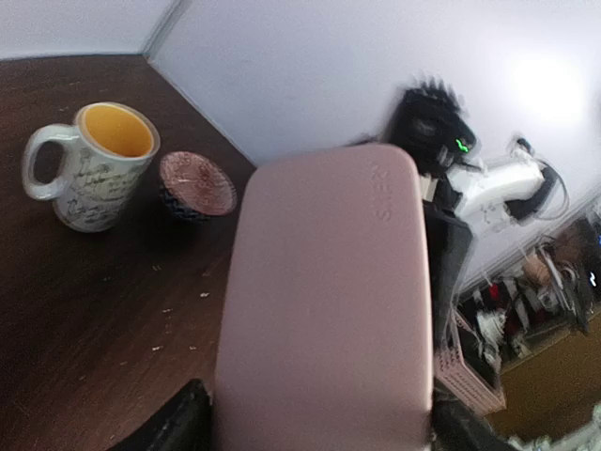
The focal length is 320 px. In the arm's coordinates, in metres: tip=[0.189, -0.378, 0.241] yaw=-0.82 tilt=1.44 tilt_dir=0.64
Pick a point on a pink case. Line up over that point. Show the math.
Pink case: at (324, 359)
Going straight down, the gripper lands at: (311, 398)
Error right in the picture ≈ -0.013 m (measured parallel to the ground, though from here the point appears right of the landing spot)
Error up in the picture ≈ -0.001 m
Picture right, in the arm's axes = (cos(yaw), sin(yaw)) = (cos(-0.82), sin(-0.82)) = (0.682, -0.731)
Picture up, in the arm's axes = (-sin(yaw), cos(yaw)) = (0.731, 0.682)
Move = error right × picture right + error up × picture up = -0.013 × (0.682, -0.731) + (-0.001) × (0.731, 0.682) = (-0.010, 0.009) m
Target = tip + move = (0.189, -0.378) + (-0.010, 0.009) = (0.179, -0.369) m
Length of the move = √((-0.010)² + 0.009²) = 0.013 m
Already lined up (within 0.02 m)? 0.013 < 0.02, so yes
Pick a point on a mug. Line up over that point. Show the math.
Mug: at (92, 192)
Going straight down, the gripper lands at: (311, 398)
Error right in the picture ≈ -0.153 m
Error up in the picture ≈ 0.181 m
Picture right, in the arm's axes = (cos(yaw), sin(yaw)) = (cos(-0.82), sin(-0.82)) = (0.682, -0.731)
Picture up, in the arm's axes = (-sin(yaw), cos(yaw)) = (0.731, 0.682)
Move = error right × picture right + error up × picture up = -0.153 × (0.682, -0.731) + 0.181 × (0.731, 0.682) = (0.028, 0.235) m
Target = tip + move = (0.189, -0.378) + (0.028, 0.235) = (0.217, -0.143) m
Length of the move = √(0.028² + 0.235²) = 0.237 m
Already lined up (within 0.02 m)? 0.237 ≥ 0.02, so no
